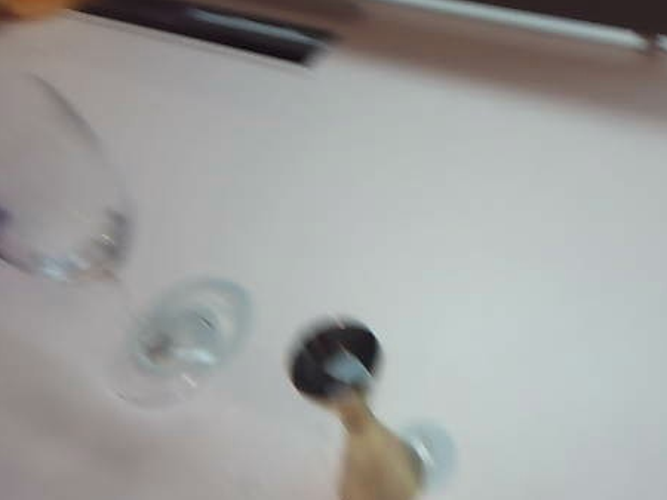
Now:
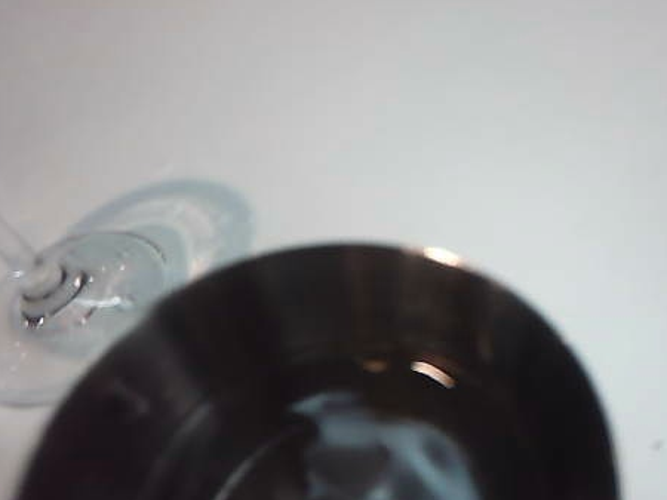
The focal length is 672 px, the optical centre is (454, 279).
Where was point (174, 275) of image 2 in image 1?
[218, 334]
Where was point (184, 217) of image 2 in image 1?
[213, 304]
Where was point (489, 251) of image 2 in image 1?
[377, 300]
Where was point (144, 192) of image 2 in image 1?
[185, 293]
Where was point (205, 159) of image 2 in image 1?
[215, 271]
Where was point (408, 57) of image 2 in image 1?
[317, 201]
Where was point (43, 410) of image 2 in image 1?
[171, 406]
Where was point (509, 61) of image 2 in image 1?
[373, 200]
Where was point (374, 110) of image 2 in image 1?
[304, 234]
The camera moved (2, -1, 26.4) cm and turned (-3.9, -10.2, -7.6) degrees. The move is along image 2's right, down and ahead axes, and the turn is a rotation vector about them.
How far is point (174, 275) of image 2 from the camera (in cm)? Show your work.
Same point in image 1: (218, 334)
Lens distortion: small
With the camera's turn undone = (218, 334) rotated by (3.9, 10.2, 7.6) degrees = (344, 264)
Parallax in x = 344 - 174 = 170 px
Pixels from centre = 344 - 454 = -110 px
Depth = (focal length * move right - pixels from centre * move ahead) / parallax = (672 * 2 - (-110) * 26.4) / 170 = (1344 - (-2904)) / 170 = 4248 / 170 = 25.0 cm
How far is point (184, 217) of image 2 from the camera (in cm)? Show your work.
Same point in image 1: (213, 304)
Lens distortion: small
With the camera's turn undone = (213, 304) rotated by (3.9, 10.2, 7.6) degrees = (343, 235)
Parallax in x = 343 - 184 = 159 px
Pixels from centre = 343 - 454 = -111 px
Depth = (focal length * move right - pixels from centre * move ahead) / parallax = (672 * 2 - (-111) * 26.4) / 159 = (1344 - (-2930.4)) / 159 = 4274.4 / 159 = 26.9 cm
